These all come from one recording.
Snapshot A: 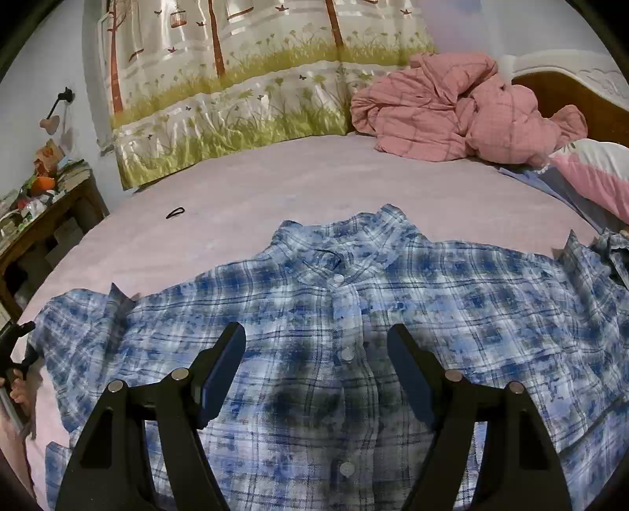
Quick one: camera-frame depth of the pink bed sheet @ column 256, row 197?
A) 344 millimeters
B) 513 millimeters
B)
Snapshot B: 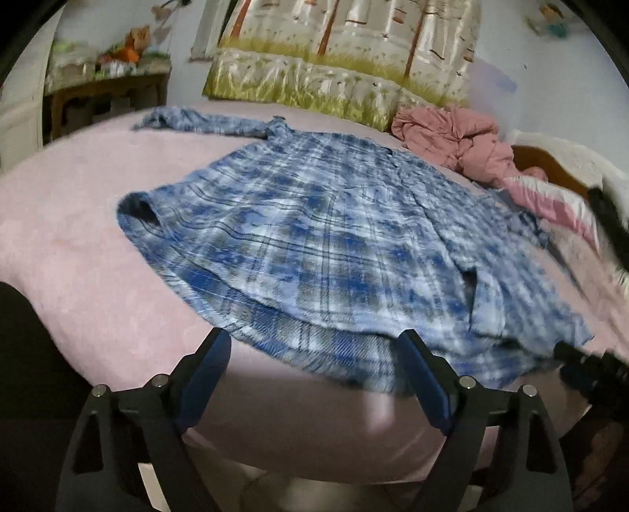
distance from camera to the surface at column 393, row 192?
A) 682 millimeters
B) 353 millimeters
B)
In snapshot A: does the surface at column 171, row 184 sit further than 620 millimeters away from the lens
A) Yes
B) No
A)
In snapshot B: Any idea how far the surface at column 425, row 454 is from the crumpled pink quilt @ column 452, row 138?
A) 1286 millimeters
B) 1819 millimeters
A)
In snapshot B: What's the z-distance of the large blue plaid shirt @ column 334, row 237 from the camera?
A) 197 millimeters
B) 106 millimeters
A)
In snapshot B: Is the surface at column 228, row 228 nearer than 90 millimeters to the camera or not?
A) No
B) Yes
A)
